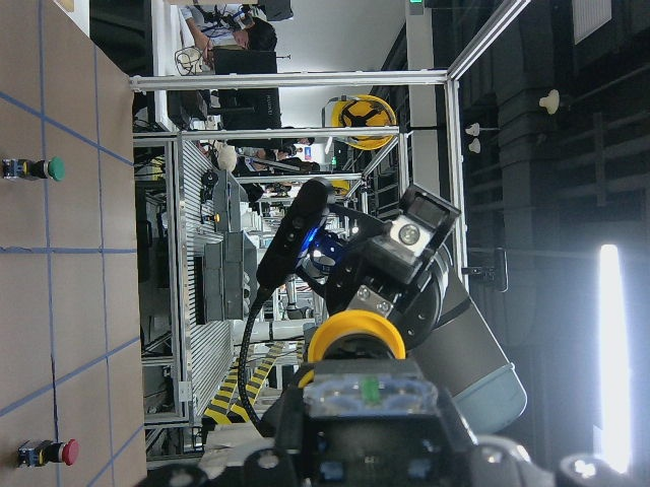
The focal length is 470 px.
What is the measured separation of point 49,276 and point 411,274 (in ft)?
2.654

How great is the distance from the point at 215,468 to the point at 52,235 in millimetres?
894

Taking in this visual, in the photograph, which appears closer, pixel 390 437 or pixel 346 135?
pixel 390 437

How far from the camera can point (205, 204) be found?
223.8cm

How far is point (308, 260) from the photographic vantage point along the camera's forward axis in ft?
1.133

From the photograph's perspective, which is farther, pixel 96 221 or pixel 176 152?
pixel 176 152

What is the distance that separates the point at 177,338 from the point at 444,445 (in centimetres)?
190.2

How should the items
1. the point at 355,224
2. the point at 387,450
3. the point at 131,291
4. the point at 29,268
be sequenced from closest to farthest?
the point at 387,450, the point at 355,224, the point at 29,268, the point at 131,291

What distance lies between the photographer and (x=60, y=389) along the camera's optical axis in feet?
2.849

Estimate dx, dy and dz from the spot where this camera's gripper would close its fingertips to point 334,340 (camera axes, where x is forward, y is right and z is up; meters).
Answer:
(0.022, -0.010, 0.021)

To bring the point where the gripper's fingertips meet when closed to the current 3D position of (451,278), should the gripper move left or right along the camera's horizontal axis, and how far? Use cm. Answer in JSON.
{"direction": "right", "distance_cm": 9.6}

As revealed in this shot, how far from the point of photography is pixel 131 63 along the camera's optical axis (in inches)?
71.61

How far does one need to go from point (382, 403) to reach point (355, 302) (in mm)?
134

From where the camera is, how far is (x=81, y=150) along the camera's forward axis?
0.996 meters

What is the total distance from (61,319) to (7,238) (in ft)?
0.710

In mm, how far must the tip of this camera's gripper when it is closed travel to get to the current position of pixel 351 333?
34

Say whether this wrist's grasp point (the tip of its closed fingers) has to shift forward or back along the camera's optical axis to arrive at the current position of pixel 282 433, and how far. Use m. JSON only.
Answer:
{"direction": "back", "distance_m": 0.038}

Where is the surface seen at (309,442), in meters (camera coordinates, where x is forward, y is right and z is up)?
(0.123, -0.005, -0.051)

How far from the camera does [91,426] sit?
99.2 cm

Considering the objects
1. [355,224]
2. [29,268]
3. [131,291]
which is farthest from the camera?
[131,291]

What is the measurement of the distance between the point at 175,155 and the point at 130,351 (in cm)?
88.9

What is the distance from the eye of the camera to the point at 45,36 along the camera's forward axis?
0.860 m

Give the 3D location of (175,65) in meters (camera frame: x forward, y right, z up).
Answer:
(1.954, -0.633, 0.748)

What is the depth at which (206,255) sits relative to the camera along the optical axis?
6.998 ft

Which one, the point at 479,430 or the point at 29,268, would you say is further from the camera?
the point at 29,268

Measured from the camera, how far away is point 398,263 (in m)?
0.259

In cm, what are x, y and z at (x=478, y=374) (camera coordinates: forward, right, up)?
(39.8, 12.8, -11.0)
